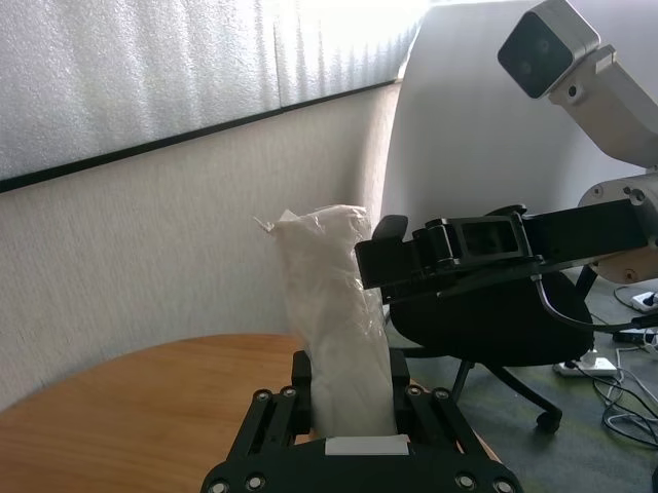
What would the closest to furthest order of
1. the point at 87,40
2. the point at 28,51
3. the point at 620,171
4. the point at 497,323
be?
1. the point at 28,51
2. the point at 87,40
3. the point at 497,323
4. the point at 620,171

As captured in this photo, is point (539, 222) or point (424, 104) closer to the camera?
point (539, 222)

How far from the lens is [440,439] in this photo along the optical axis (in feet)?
0.392

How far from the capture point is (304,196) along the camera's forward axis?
97.5cm

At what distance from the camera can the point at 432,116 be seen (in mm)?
1247

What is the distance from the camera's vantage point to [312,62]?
2.775ft

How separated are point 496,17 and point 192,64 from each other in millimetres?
987

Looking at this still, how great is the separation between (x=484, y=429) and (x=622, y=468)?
0.361m

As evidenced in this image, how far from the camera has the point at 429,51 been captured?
49.22 inches

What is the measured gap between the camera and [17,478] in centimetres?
37.9

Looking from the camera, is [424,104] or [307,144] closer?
[307,144]

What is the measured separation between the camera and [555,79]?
236mm

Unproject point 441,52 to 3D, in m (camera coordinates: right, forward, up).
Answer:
(0.359, 1.227, 0.606)

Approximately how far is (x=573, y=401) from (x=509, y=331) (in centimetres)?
57.5

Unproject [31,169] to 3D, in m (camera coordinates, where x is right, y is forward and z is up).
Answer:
(-0.305, 0.416, 0.084)

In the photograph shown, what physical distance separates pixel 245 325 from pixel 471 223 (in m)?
0.749

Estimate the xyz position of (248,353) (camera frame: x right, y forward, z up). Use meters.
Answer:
(-0.098, 0.520, -0.133)

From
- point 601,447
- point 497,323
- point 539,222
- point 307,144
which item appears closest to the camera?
point 539,222

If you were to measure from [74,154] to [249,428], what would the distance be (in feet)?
1.467

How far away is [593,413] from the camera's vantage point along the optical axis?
4.221 feet

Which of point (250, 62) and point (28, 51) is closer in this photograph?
point (28, 51)

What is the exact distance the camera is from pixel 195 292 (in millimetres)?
701

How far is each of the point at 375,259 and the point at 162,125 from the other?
496mm
